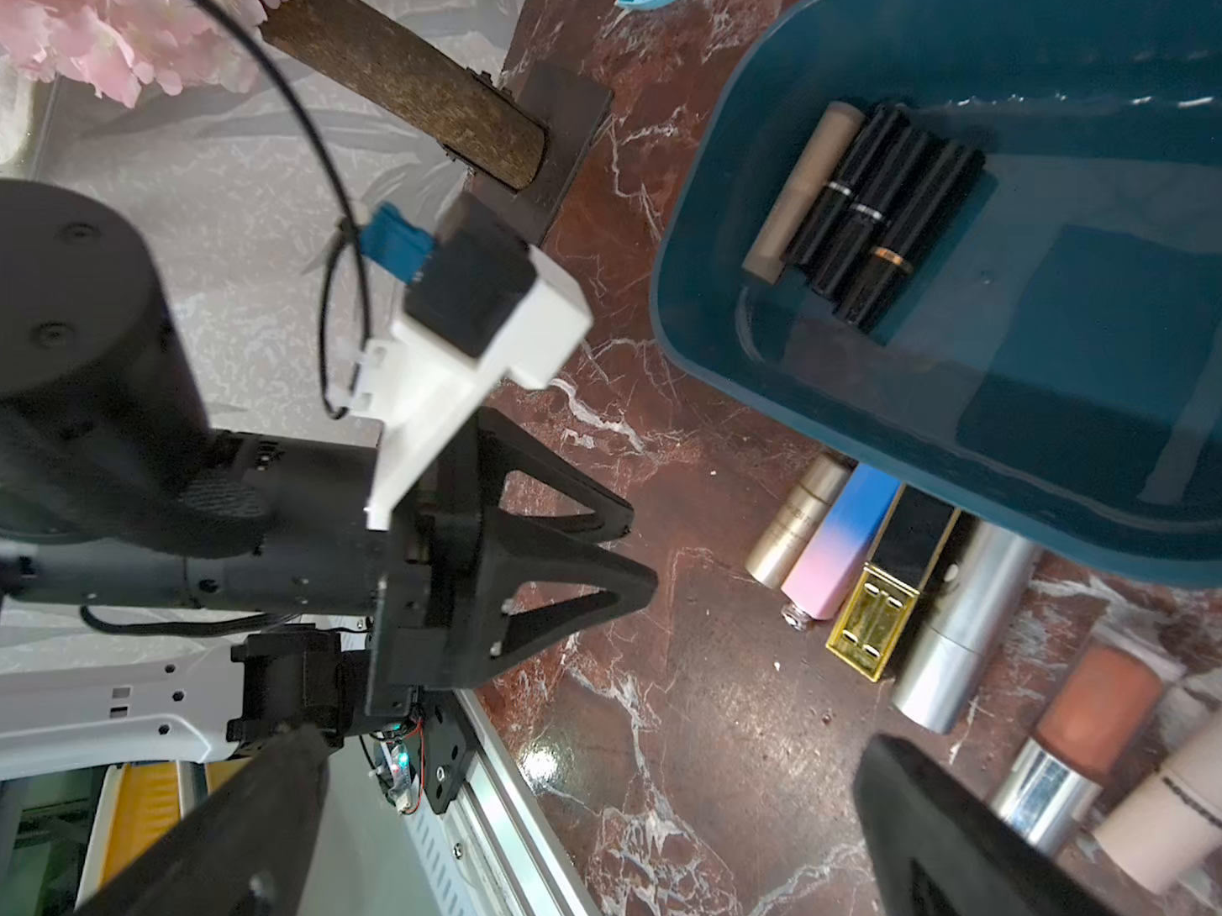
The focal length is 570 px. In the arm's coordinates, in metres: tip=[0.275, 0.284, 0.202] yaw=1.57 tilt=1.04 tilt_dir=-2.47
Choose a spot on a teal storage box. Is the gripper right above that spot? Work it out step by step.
Teal storage box: pixel (1134, 375)
Where the gripper would land: (934, 680)
Offset right in the image: about 0.071 m
Offset up in the image: about 0.097 m
Image right, in the arm's axes = (cos(yaw), sin(yaw)) = (cos(1.57), sin(1.57)) = (0.001, 1.000)
Image up, in the arm's axes = (-sin(yaw), cos(yaw)) = (-1.000, 0.001)
Move = offset right * image right + offset up * image up = 0.071 * (0.001, 1.000) + 0.097 * (-1.000, 0.001) = (-0.097, 0.071) m
Target = tip + move = (0.275, 0.284) + (-0.097, 0.071) = (0.178, 0.355) m
Length of the move = sqrt((-0.097)^2 + 0.071^2) = 0.120 m
Lined up (within 0.02 m)? 0.120 >= 0.02, so no
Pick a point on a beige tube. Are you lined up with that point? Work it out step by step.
Beige tube: pixel (842, 119)
Where the gripper would land: (934, 680)
Offset right in the image: about -0.004 m
Offset up in the image: about 0.236 m
Image right, in the arm's axes = (cos(yaw), sin(yaw)) = (cos(1.57), sin(1.57)) = (0.001, 1.000)
Image up, in the arm's axes = (-sin(yaw), cos(yaw)) = (-1.000, 0.001)
Move = offset right * image right + offset up * image up = -0.004 * (0.001, 1.000) + 0.236 * (-1.000, 0.001) = (-0.236, -0.004) m
Target = tip + move = (0.275, 0.284) + (-0.236, -0.004) = (0.039, 0.280) m
Length of the move = sqrt((-0.236)^2 + (-0.004)^2) = 0.236 m
Lined up (within 0.02 m)? 0.236 >= 0.02, so no
